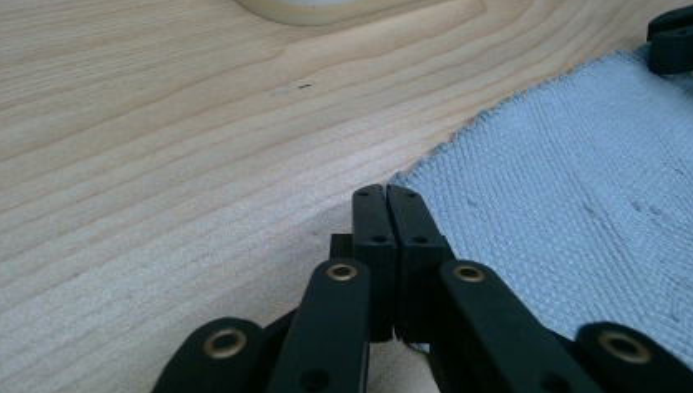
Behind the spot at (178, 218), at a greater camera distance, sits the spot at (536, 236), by 2.2 centimetres.
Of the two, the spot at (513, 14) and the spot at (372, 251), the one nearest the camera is the spot at (372, 251).
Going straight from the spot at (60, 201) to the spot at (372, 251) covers 9.0 centimetres.
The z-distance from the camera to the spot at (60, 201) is 10.1 centimetres.
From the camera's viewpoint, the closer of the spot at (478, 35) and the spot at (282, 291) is the spot at (282, 291).
